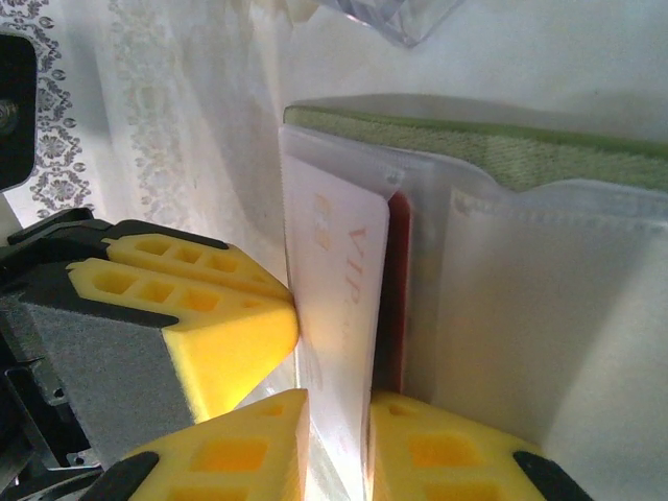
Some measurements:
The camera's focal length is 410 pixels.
which direction should the gripper slide sideways so it gets closer to the red card seen at <398, 282>?
Right
Is the white card seen at <334, 282> within a 3 in straight-line reach from the fingertips of the gripper?
Yes
If the gripper has to avoid the red card seen at <398, 282>, which way should it move vertically in the image, up or down?
Down
